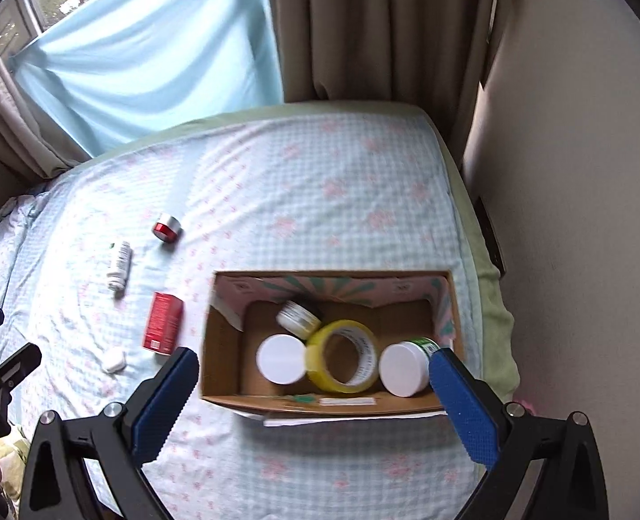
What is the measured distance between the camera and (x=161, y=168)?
66.5 cm

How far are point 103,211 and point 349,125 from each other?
0.80 meters

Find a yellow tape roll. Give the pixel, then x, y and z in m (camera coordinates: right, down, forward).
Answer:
(341, 355), at (0.031, 0.132, 0.361)

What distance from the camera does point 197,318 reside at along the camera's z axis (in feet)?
1.44

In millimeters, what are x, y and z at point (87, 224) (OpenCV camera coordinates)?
(-801, -133, 691)

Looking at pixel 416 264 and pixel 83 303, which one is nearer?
pixel 416 264

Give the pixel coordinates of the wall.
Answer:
(579, 192)

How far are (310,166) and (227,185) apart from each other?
187mm

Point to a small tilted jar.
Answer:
[299,317]

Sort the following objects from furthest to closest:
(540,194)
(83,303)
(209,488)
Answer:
(83,303) → (540,194) → (209,488)

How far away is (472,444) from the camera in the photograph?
6.3cm

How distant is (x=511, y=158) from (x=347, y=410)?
23.77 inches

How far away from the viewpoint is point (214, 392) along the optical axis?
307 millimetres

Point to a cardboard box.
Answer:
[223, 326]

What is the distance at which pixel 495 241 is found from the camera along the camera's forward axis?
0.64 m

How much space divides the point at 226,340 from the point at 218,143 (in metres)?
0.52

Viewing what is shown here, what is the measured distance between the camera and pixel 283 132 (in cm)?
59.8

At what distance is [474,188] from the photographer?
713 mm

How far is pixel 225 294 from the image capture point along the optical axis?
361 mm

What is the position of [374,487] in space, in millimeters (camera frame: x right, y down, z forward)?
(75, 299, 263)

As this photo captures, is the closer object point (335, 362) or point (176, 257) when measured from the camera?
point (335, 362)
